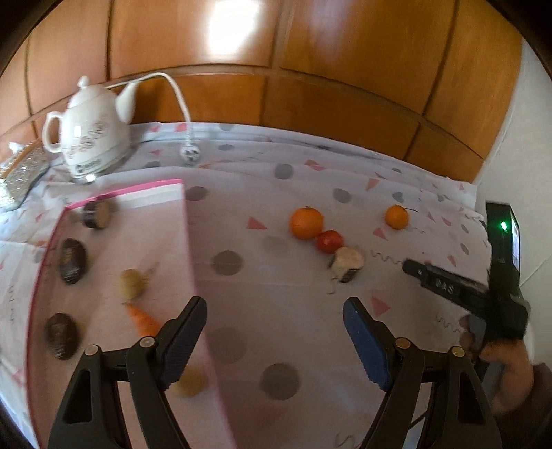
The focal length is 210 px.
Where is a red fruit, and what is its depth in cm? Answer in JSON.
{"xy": [330, 241], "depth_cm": 22.4}
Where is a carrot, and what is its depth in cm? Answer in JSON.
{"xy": [141, 319], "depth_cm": 13.3}
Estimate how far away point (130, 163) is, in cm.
30.6
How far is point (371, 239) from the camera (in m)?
0.273
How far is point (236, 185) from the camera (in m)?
0.285
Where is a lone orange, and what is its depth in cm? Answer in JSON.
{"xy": [396, 217], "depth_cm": 28.9}
